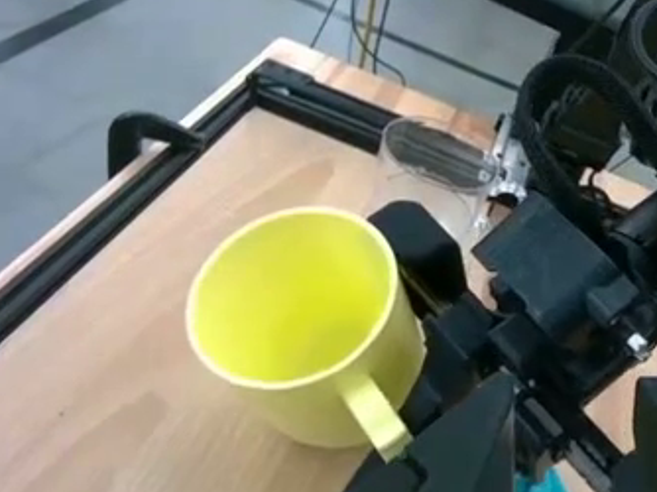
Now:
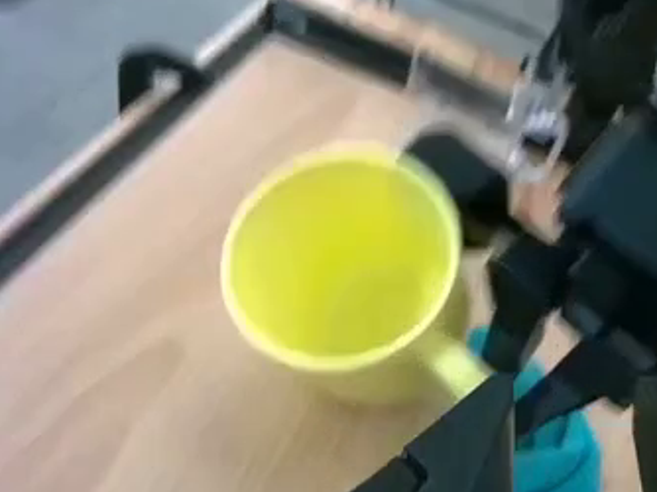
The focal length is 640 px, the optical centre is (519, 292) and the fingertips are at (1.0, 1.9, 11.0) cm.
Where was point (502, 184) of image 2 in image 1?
[455, 249]
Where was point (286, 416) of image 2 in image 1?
[261, 465]
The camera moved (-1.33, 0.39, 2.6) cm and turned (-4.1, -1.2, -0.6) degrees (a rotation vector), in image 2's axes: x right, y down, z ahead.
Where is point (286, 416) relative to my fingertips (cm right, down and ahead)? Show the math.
Same point in image 1: (261, 465)
Lens distortion: small
Corrected for the turn = (261, 465) rotated by (4.1, 1.2, 0.6) degrees = (279, 413)
Parallax in x = 279 - 286 = -7 px, too small to triangulate
Estimated depth ≈ 27.8 cm
Right of the camera = (x - centre x) × depth / focal length = (286 - 519) × 27.8 / 640 = -10.1 cm
Down from the camera = (y - centre y) × depth / focal length = (416 - 292) × 27.8 / 640 = 5.4 cm
From the fingertips = (right, down, depth) - fingertips = (-10.1, 5.4, 27.8) - (1.0, 1.9, 11.0) = (-11.1, 3.5, 16.8) cm
Between the fingers? no
